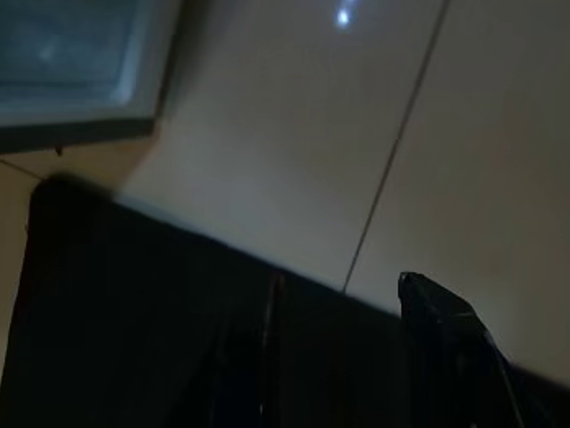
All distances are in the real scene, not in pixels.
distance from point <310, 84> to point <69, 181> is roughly 31.1 centimetres
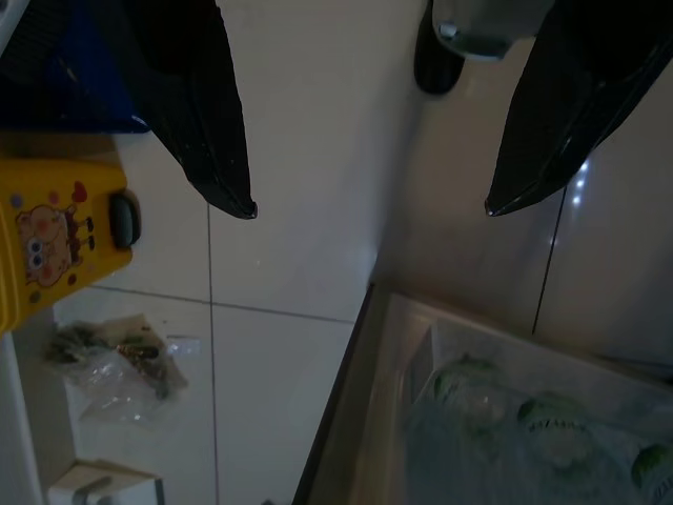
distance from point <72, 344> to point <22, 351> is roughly 7.6 centimetres
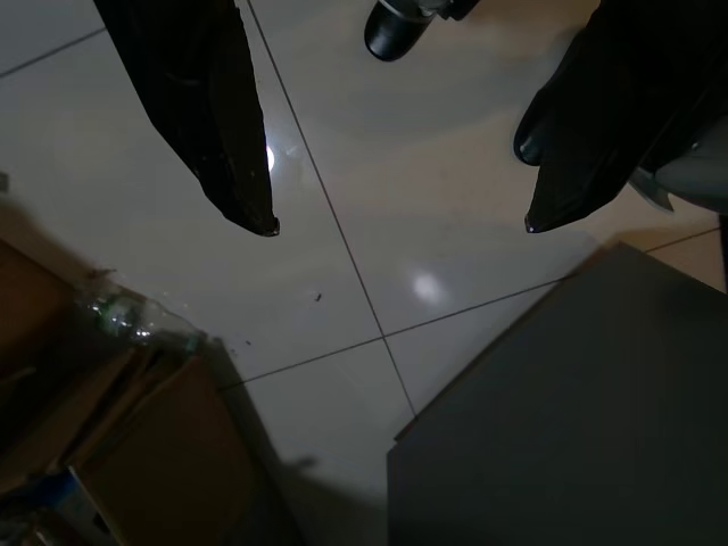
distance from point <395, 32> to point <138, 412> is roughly 56.5 centimetres
